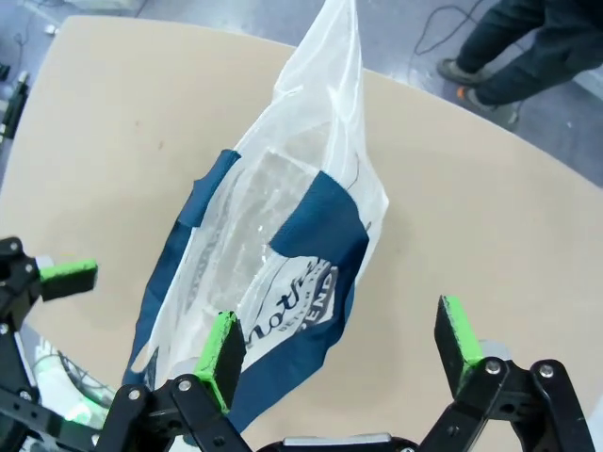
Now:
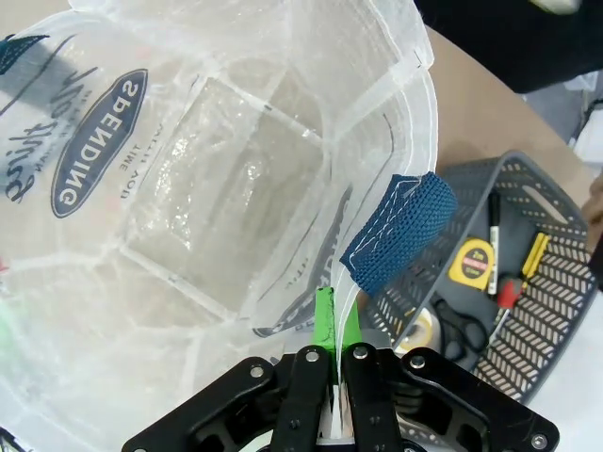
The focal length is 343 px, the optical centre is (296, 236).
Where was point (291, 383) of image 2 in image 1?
on the gripper
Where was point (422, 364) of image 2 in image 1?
on the gripper
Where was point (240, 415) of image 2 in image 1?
on the gripper
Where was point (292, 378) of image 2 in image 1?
on the gripper
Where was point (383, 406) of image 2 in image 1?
on the gripper
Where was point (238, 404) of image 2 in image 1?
on the gripper
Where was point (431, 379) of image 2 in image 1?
on the gripper
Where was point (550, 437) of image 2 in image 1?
on the gripper
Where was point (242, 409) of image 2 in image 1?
on the gripper
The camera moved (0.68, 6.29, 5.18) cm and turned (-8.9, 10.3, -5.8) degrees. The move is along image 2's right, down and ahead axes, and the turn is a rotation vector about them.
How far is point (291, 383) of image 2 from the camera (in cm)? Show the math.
Same point in image 1: it moves with the camera, so can't triangulate
Depth by eye ≈ 9.2 cm
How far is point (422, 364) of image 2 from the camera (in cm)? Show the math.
Same point in image 1: it moves with the camera, so can't triangulate
Depth by eye ≈ 9.5 cm
